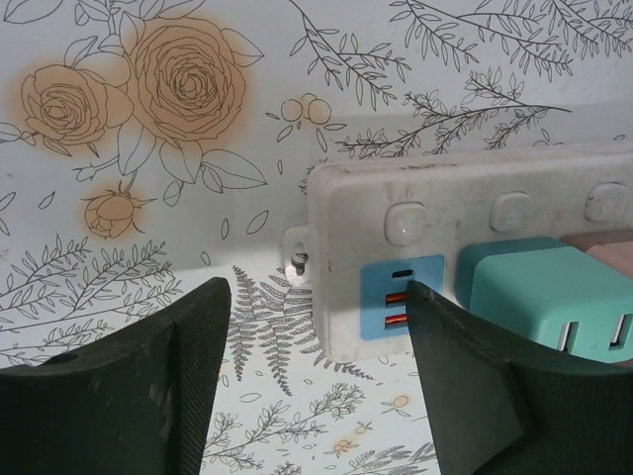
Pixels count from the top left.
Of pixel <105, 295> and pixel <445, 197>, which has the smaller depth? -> Pixel <445, 197>.
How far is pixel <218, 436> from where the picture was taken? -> 0.199 m.
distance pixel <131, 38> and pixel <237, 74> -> 0.036 m.
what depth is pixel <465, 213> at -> 0.140 m.
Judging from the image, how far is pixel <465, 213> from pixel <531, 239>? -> 0.031 m.
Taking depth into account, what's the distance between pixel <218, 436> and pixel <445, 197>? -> 0.164 m.
